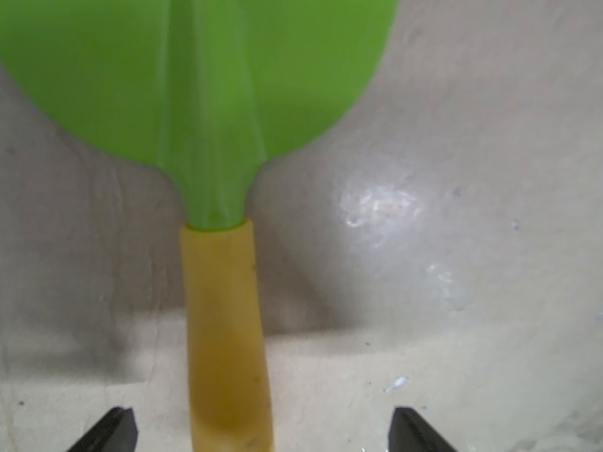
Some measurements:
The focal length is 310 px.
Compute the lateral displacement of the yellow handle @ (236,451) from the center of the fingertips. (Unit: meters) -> left: 0.007
